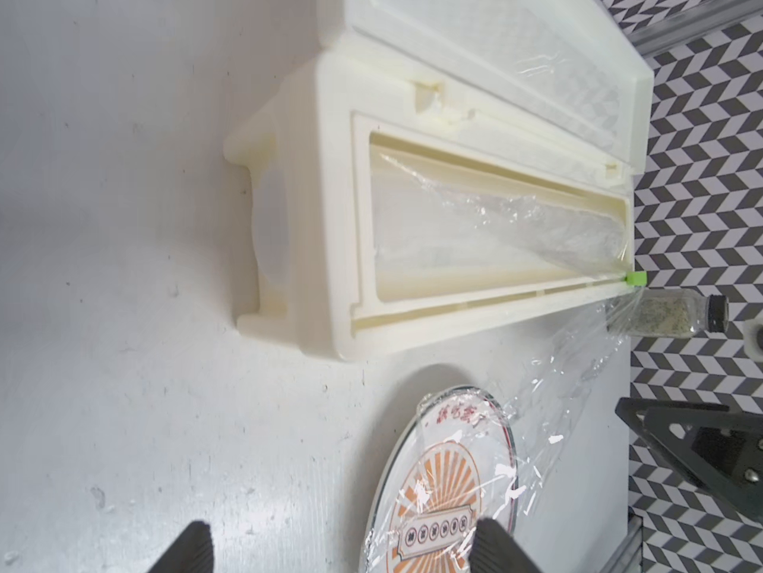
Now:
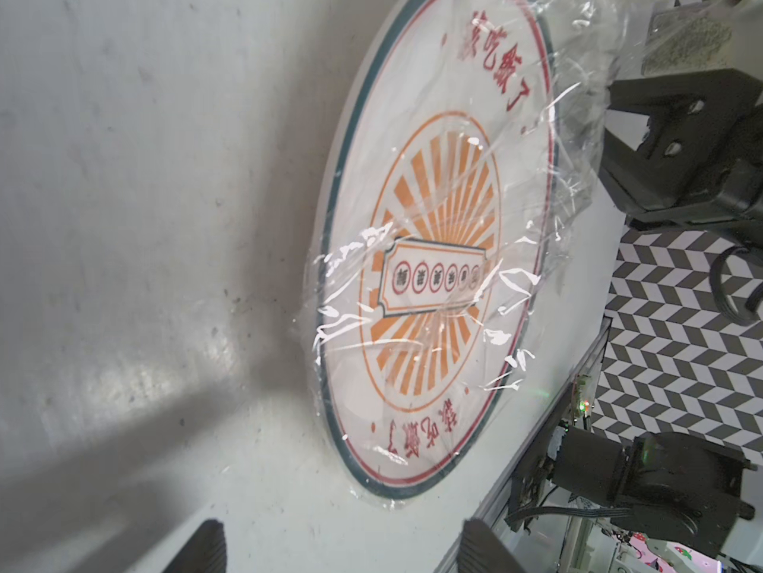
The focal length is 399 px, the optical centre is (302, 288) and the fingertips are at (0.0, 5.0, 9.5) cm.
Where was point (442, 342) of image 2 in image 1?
[442, 571]
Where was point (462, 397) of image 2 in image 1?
out of view
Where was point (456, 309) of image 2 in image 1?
[452, 546]
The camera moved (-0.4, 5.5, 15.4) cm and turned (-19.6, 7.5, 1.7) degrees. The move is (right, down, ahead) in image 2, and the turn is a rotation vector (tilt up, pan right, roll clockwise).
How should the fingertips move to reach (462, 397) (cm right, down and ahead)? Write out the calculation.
Same point in image 1: out of view, so can't triangulate
Depth ≈ 18.5 cm
Right of the camera ≈ 7.4 cm
Down from the camera ≈ 4.7 cm
From the fingertips = (right, down, depth) - fingertips = (7.4, 4.7, 18.5) - (0.0, 5.0, 9.5) = (7.4, -0.3, 9.0) cm
Between the fingers? no
